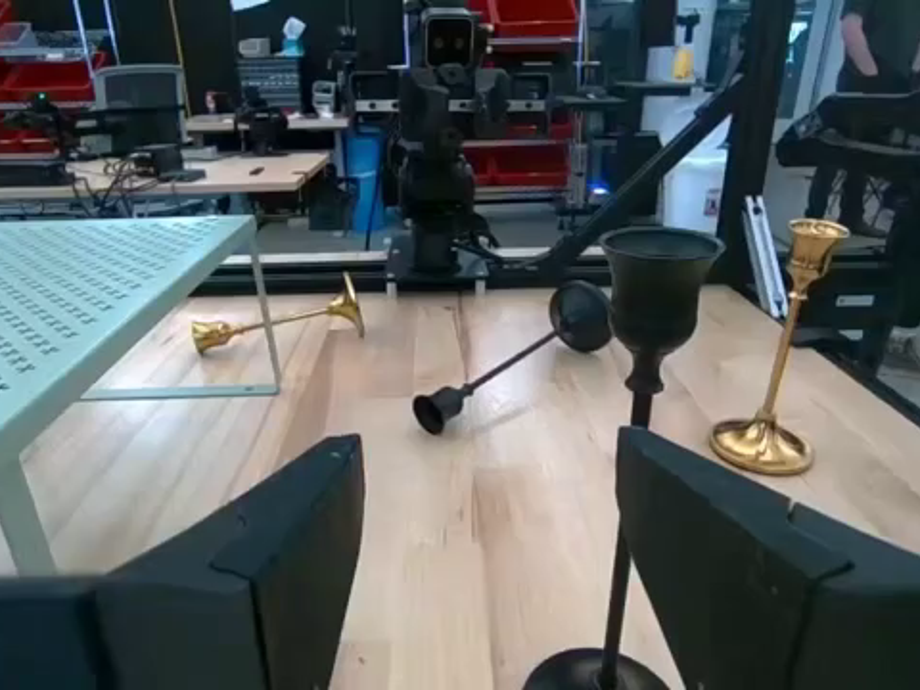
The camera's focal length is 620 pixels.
Is the gold candle stick holder at (754, 443) rightward of where the gripper currently is?
A) No B) Yes
-> B) Yes
What's the depth to the gold candle stick holder at (754, 443)?
A) 42.3 cm B) 21.1 cm
-> A) 42.3 cm
